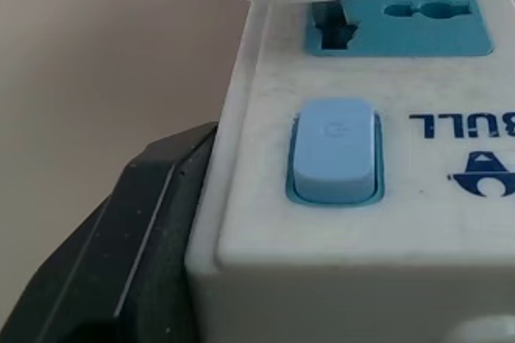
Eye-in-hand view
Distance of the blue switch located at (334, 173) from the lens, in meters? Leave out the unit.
0.078
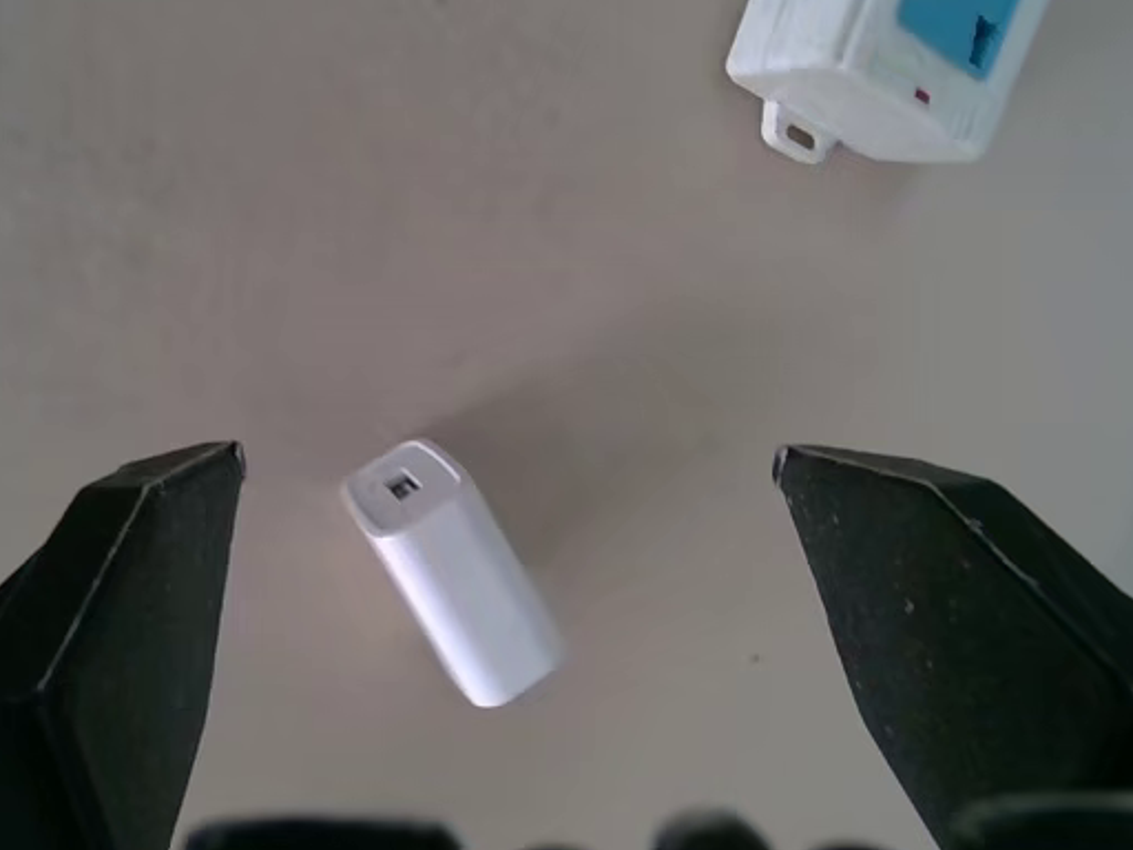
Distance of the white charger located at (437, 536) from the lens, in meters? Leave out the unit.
0.171
